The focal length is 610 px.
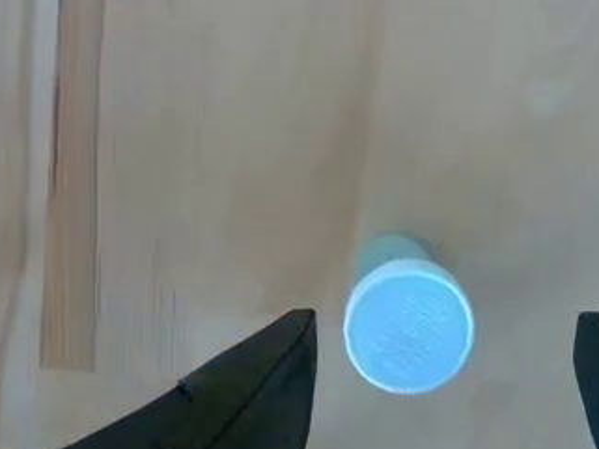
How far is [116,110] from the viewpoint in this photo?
0.178 metres

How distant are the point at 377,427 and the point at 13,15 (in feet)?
0.508

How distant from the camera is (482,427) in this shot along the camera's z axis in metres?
0.181

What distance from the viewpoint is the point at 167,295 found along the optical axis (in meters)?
0.184

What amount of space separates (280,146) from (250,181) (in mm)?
13

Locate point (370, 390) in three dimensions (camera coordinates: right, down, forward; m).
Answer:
(0.022, 0.051, 0.183)

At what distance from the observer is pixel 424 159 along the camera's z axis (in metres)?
0.173

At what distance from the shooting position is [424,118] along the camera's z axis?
17.1 centimetres

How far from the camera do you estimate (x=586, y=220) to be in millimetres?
171

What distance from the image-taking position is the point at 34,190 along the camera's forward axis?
183mm

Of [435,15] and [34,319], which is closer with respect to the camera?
[435,15]

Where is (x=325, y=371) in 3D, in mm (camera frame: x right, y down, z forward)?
(8, 44, 183)

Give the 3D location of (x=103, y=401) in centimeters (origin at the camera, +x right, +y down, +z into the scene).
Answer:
(-5.7, 5.3, 18.9)

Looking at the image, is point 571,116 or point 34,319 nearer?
point 571,116

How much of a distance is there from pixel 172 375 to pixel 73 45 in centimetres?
9.7

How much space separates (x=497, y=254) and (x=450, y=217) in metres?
0.018

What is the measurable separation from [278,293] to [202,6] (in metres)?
0.083

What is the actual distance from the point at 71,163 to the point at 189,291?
1.89 inches

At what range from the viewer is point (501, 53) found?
0.167 metres

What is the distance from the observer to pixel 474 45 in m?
0.167
